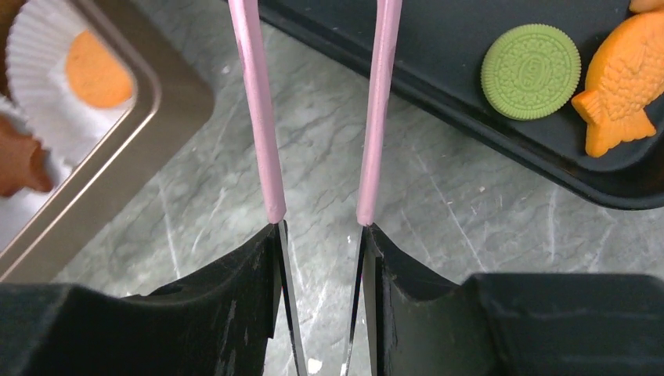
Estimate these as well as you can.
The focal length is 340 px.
With pixel x increasing to the right, is the image centre's x minus the orange fish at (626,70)'s x-coordinate negative or positive?
=> Negative
Taking x as the pixel column, increasing rightward, which object would argmax over x return: the orange round at (98,77) or the orange fish?
=> The orange fish
To shove the green round at (531,64) toward the middle of the image, which side of it do you press on, left or right?
=> Right
Where, left or right, would the orange round at (98,77) be in a top-bottom flipped copy of the picture?
=> Left
